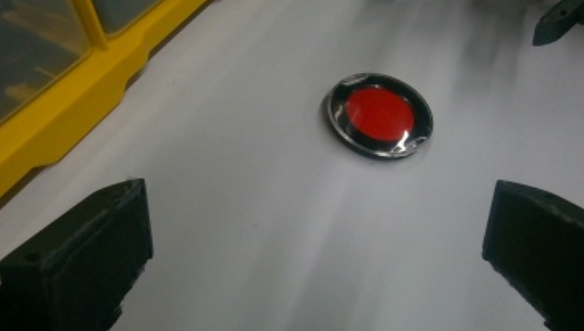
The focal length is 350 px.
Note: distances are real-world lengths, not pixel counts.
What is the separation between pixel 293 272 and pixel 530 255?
0.330 feet

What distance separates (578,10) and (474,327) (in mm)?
171

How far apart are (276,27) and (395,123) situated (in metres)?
0.116

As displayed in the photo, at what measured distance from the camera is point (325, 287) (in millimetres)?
155

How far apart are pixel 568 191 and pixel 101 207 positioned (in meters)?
0.237

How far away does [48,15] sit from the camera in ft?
0.485

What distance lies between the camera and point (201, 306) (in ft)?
0.472

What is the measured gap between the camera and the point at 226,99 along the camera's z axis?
0.209 m

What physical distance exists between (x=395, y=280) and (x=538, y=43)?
158 mm

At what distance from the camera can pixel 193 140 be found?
189mm

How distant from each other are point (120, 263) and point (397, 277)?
0.418 ft

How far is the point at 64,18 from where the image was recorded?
0.155 metres

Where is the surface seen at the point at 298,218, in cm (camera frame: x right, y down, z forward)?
(0.3, 2.6, 17.1)

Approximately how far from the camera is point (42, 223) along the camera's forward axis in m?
0.153

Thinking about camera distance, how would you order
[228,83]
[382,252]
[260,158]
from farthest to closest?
[228,83] > [260,158] > [382,252]

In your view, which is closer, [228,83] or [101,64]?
[101,64]

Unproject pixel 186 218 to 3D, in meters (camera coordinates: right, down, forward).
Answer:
(-0.050, 0.025, 0.164)

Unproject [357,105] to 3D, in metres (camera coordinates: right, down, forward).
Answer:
(0.039, -0.035, 0.206)

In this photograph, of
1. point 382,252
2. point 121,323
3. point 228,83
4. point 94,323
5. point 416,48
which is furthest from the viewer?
point 416,48

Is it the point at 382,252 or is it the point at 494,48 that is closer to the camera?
the point at 382,252

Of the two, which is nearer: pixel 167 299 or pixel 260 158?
pixel 167 299

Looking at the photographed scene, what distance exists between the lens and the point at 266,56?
0.234m

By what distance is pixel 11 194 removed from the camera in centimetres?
15.9
